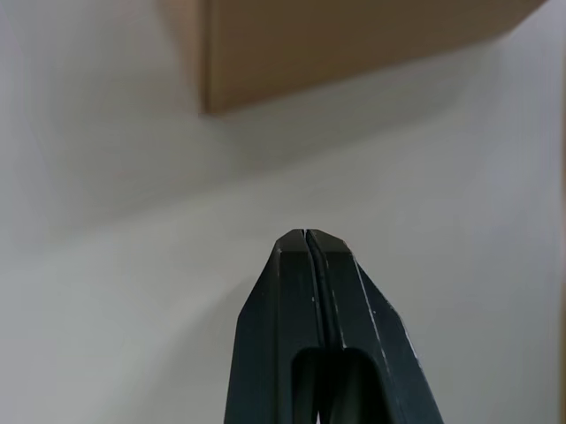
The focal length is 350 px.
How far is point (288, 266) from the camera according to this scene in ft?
0.228

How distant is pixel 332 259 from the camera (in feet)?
0.233

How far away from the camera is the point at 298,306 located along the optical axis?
6.3 centimetres

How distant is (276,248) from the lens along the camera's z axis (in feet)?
0.251

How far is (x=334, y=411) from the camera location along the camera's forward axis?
0.205ft

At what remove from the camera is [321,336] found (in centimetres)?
5.9

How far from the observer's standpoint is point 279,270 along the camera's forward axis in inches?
2.72
